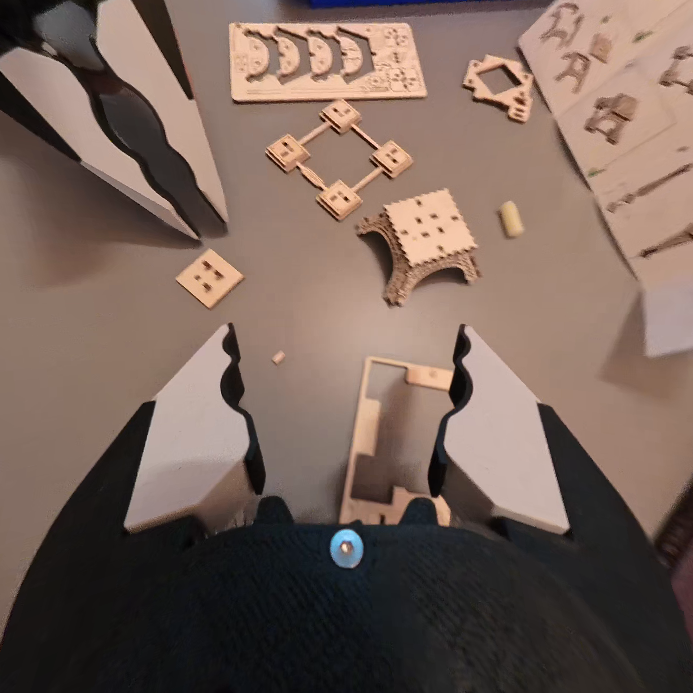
Prompt: Which is farther away in this picture, the instruction sheet at (619, 112) or the loose small peg at (278, 357)?
Response: The instruction sheet

Prompt: If I'm looking through this camera, how far away is the cream cylinder at (511, 218)? Round it.
Response: Roughly 9 in

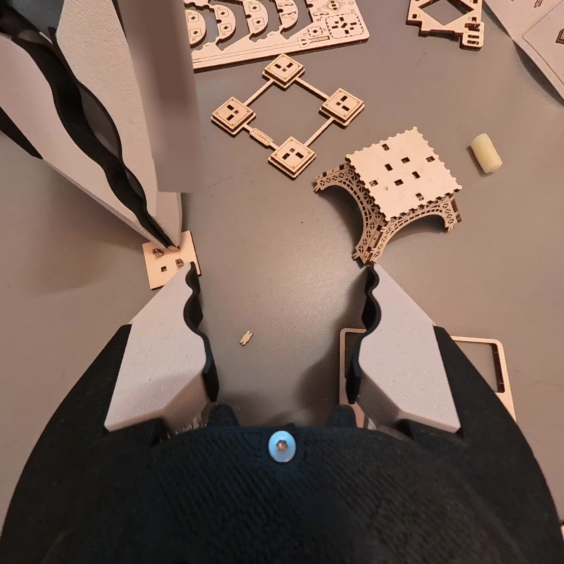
Prompt: Which is farther away in this picture, the spot at (516, 70) or the loose peg at (246, 338)?
Response: The spot at (516, 70)

Prompt: If I'm looking through this camera, how far away is the cream cylinder at (486, 158)? Round it.
Response: Roughly 6 in

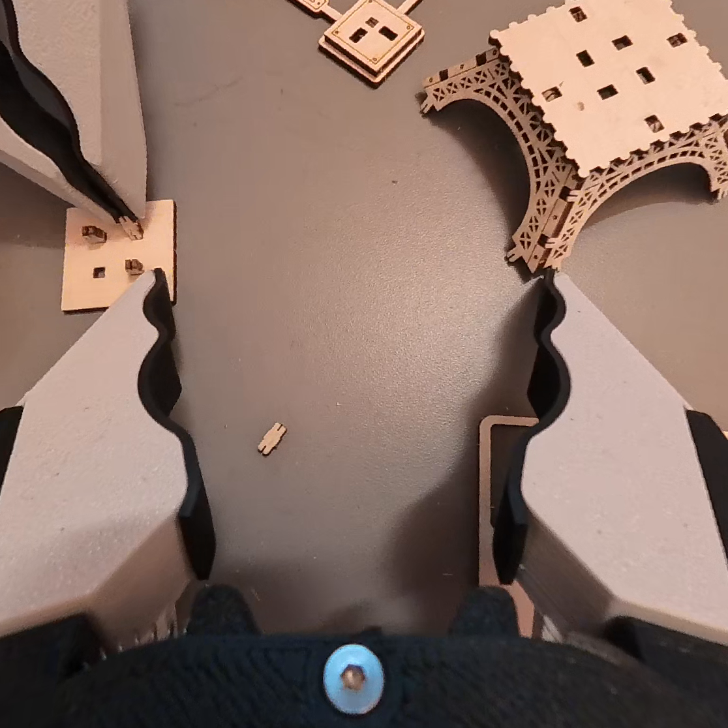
Prompt: Which is farther away in this picture, the spot at (370, 132) or the spot at (105, 540)?
Response: The spot at (370, 132)

Prompt: If I'm looking through this camera, how far away is the spot at (411, 424)? Round it.
Response: Roughly 6 in

